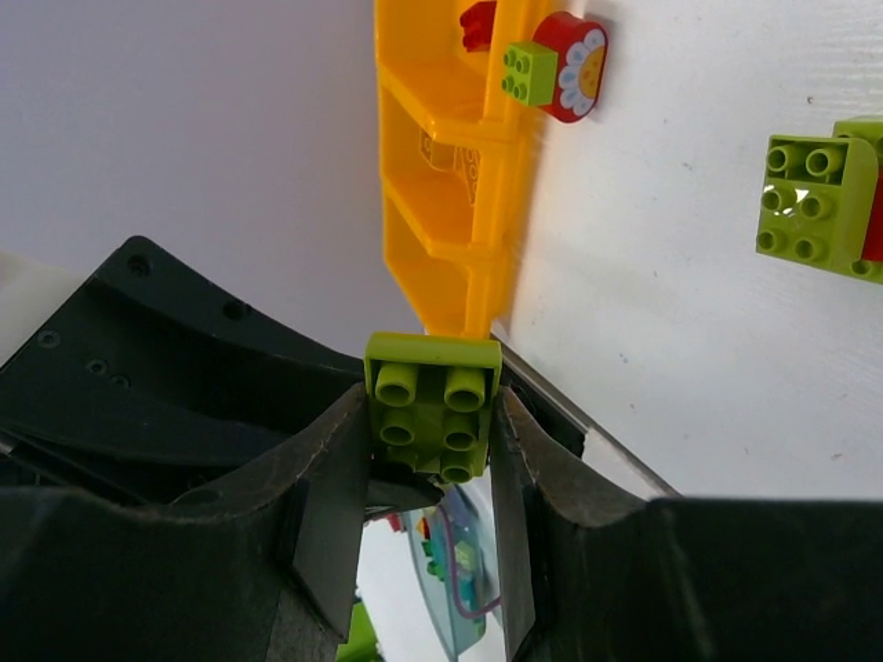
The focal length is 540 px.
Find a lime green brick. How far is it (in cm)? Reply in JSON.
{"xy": [820, 182], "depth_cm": 19.7}
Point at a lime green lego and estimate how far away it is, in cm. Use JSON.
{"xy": [431, 385], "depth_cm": 13.5}
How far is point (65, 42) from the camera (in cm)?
53.9
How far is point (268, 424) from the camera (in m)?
0.196
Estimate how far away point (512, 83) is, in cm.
35.3
